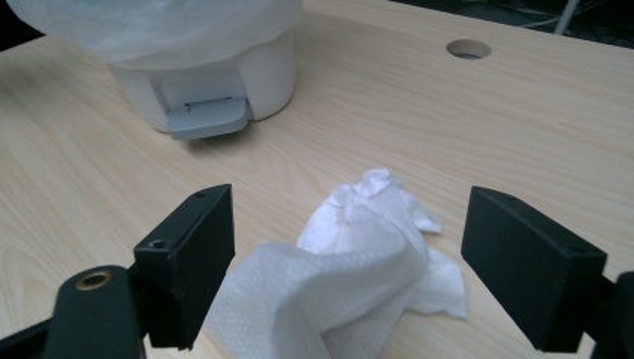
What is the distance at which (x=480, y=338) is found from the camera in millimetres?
171

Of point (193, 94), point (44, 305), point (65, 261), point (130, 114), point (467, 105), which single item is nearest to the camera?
point (44, 305)

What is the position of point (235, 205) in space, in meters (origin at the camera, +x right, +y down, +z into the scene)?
(-0.061, 0.020, 0.247)

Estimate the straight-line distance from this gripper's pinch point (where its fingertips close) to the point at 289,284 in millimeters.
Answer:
43

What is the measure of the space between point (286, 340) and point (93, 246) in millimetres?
178

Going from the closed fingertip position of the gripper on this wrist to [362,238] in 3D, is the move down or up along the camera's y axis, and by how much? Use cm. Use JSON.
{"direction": "down", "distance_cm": 2.7}

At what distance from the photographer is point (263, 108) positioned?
0.972 feet

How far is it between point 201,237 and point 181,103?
23.4cm

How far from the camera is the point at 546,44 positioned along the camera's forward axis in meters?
0.372

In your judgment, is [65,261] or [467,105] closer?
[65,261]

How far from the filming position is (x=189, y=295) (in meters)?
0.068

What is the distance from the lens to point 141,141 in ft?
1.012

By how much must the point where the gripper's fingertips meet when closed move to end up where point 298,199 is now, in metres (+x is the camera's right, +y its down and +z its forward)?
(-0.023, 0.009, 0.134)

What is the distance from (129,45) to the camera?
20.8 cm

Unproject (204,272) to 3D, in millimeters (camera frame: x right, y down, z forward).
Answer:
(-26, 22, 75)

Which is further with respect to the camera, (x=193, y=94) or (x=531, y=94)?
(x=531, y=94)

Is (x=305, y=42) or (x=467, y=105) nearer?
(x=467, y=105)

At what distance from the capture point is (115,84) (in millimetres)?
385

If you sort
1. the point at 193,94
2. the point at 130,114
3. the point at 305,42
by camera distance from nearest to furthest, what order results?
the point at 193,94 → the point at 130,114 → the point at 305,42

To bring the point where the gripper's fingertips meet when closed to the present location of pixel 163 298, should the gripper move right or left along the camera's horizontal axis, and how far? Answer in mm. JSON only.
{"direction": "left", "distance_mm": 40}

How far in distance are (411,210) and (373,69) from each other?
20.6 centimetres

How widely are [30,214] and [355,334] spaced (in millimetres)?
267

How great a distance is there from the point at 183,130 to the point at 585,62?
1.345 ft

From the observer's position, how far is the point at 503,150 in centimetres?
26.4

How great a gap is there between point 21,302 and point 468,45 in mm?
486

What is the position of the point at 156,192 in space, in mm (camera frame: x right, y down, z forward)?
(-130, 10, 263)

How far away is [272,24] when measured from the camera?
24.1 centimetres
